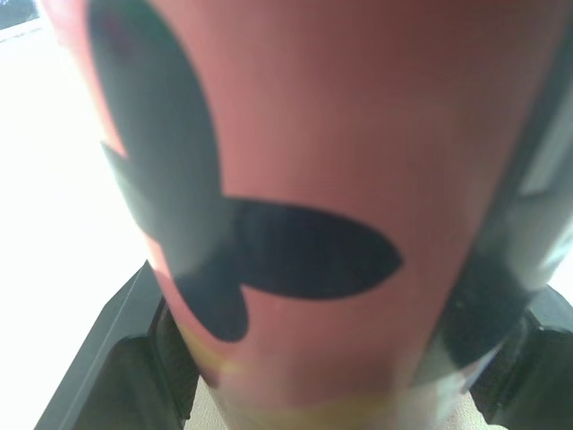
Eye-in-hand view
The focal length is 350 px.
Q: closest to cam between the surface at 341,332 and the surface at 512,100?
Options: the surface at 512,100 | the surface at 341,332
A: the surface at 512,100
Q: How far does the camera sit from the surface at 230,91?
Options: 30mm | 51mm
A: 51mm
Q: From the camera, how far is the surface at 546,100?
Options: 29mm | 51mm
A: 51mm
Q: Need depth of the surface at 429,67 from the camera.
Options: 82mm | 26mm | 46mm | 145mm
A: 46mm
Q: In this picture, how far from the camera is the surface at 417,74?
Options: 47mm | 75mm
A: 47mm
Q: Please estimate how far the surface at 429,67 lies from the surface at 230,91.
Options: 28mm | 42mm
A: 28mm
